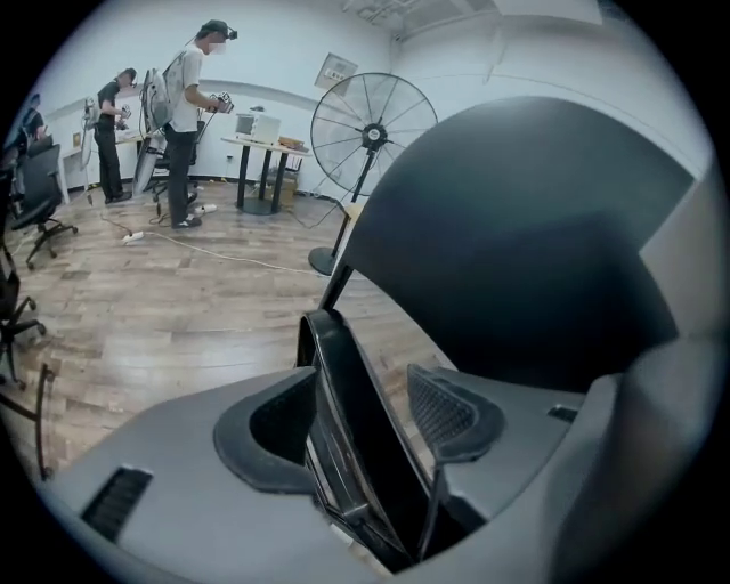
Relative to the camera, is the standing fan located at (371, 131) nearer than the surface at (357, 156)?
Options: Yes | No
Yes
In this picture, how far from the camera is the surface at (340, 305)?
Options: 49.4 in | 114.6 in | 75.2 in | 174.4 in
49.4 in
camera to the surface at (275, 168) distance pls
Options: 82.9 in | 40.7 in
82.9 in
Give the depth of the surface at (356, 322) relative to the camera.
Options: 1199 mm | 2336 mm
1199 mm
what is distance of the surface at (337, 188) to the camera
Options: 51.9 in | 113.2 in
113.2 in
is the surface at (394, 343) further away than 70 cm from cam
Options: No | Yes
Yes
